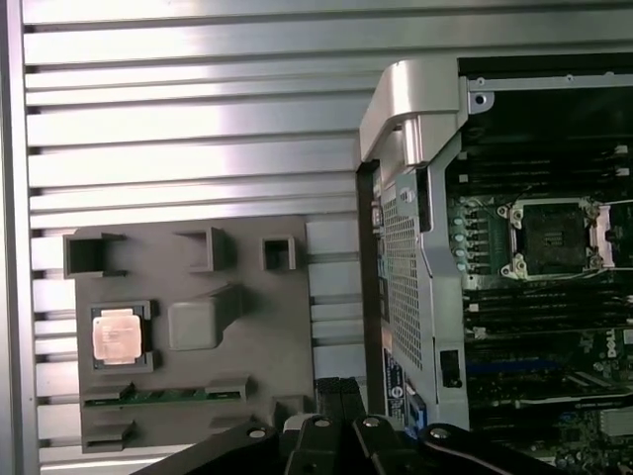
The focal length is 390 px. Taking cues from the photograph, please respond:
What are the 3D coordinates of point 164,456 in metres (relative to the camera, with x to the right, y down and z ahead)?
(-0.140, 0.202, 0.364)

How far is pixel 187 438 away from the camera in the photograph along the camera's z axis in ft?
1.19

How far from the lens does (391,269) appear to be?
30.7cm

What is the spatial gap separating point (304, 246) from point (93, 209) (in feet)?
0.68

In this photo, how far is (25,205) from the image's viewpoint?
0.37 m

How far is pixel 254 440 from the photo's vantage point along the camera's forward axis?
10.0 centimetres

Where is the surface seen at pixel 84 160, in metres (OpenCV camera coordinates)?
(-0.223, -0.078, 0.376)

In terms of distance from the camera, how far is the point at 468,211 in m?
0.36

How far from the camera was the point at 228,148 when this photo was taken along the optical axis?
37.9 cm

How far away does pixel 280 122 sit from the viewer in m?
0.38

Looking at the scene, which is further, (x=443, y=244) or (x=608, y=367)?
(x=608, y=367)

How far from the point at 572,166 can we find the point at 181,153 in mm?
370

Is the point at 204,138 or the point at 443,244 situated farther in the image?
the point at 204,138

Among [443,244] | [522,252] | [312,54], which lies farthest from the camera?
[312,54]

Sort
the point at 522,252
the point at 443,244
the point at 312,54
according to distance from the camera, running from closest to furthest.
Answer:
1. the point at 443,244
2. the point at 522,252
3. the point at 312,54

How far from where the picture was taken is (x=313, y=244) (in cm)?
37.8

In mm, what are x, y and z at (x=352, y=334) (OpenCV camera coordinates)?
(36, 89, 376)

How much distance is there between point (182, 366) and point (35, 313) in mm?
152

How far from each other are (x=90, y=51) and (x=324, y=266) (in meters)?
0.31

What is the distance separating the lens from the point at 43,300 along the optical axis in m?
0.37

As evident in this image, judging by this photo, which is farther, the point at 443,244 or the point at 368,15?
the point at 368,15

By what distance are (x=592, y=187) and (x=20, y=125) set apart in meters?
0.55

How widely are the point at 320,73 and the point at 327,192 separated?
11.7 centimetres
